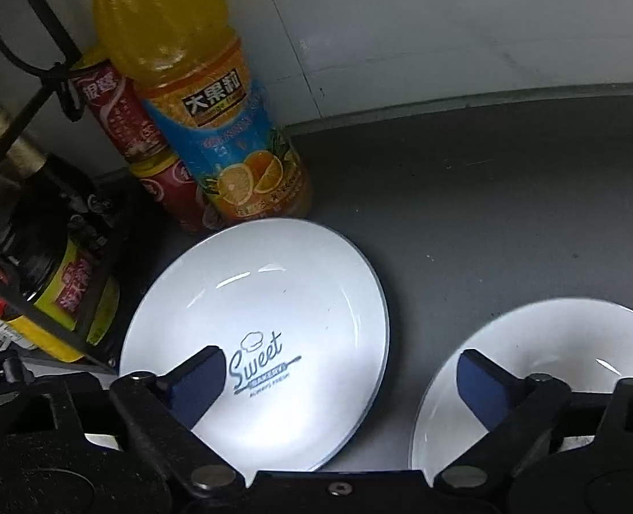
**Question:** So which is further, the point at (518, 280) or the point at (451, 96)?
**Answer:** point at (451, 96)

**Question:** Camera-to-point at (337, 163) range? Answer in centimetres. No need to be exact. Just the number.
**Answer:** 37

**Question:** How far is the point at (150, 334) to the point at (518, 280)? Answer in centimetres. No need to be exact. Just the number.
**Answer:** 27

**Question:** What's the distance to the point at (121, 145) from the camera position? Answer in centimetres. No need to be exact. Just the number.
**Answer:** 31

